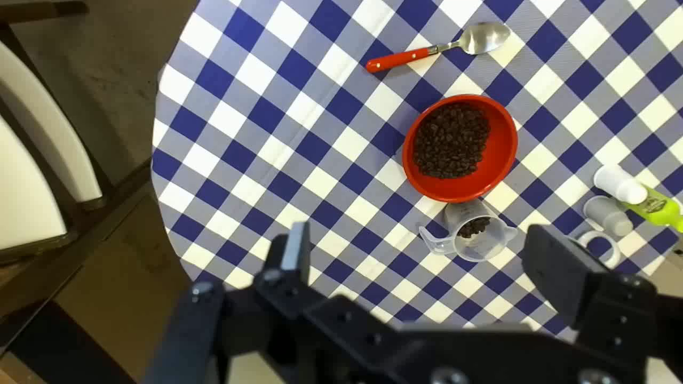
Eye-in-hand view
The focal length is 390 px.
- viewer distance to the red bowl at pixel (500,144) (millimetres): 596
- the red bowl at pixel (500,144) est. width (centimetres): 16.5
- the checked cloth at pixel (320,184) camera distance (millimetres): 636
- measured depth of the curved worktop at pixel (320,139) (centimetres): 60.4
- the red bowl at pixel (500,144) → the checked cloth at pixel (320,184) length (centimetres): 28.5
